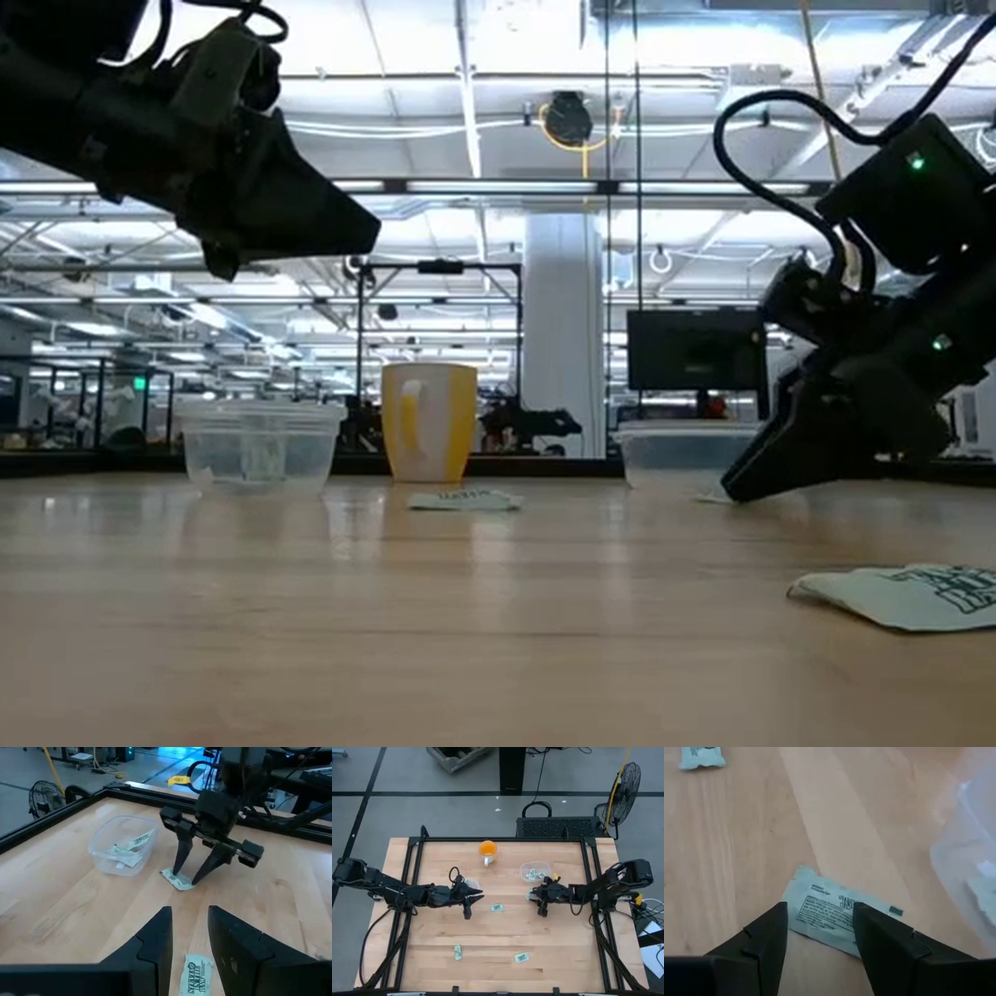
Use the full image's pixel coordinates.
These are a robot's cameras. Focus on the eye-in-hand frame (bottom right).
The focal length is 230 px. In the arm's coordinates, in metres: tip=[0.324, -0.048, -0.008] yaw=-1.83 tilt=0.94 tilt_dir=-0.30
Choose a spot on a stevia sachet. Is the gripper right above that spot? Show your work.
Stevia sachet: pixel (842, 913)
Where the gripper would land: (816, 918)
Gap right in the picture ≈ 0.014 m
Gap up in the picture ≈ 0.003 m
Picture right, in the arm's axes = (cos(yaw), sin(yaw)) = (cos(-1.83), sin(-1.83)) = (-0.256, -0.967)
Picture up, in the arm's axes = (-sin(yaw), cos(yaw)) = (0.967, -0.256)
Move = gap right × picture right + gap up × picture up = 0.014 × (-0.256, -0.967) + 0.003 × (0.967, -0.256) = (-0.001, -0.014) m
Goal = tip + move = (0.324, -0.048) + (-0.001, -0.014) = (0.323, -0.062) m
Distance to move = √((-0.001)² + (-0.014)²) = 0.014 m
Lined up (within 0.02 m)? 0.014 < 0.02, so yes
